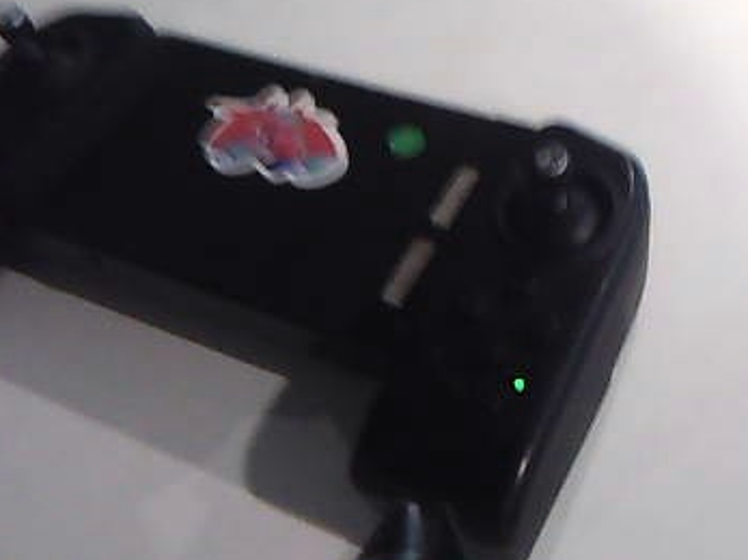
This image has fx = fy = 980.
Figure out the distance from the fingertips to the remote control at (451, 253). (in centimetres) roughly 14.4cm
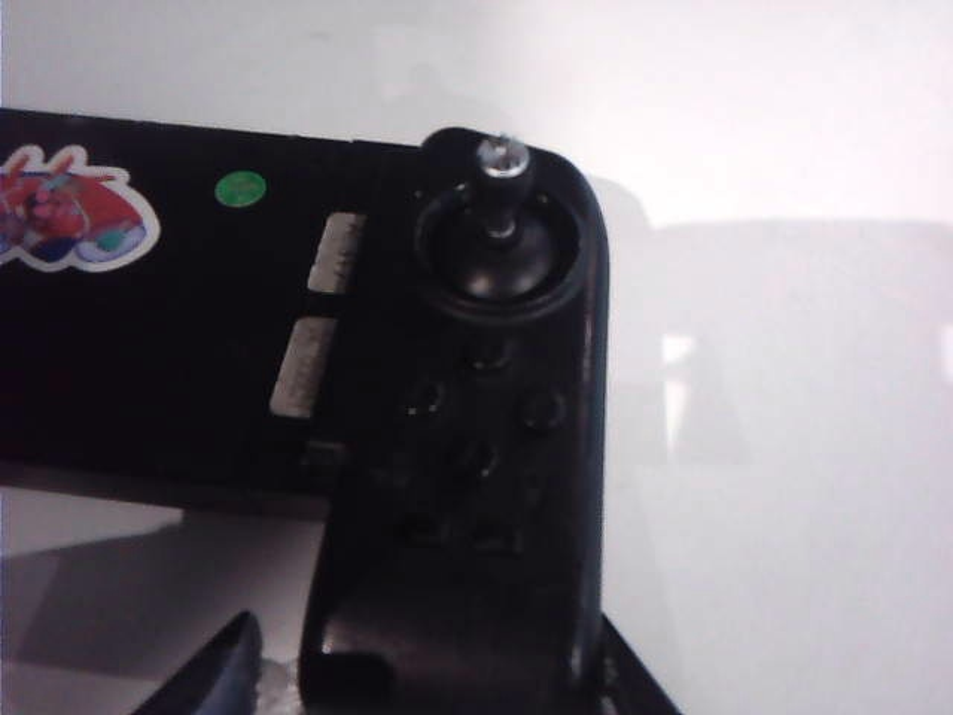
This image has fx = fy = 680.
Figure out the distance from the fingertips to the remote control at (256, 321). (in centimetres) roughly 5.9cm
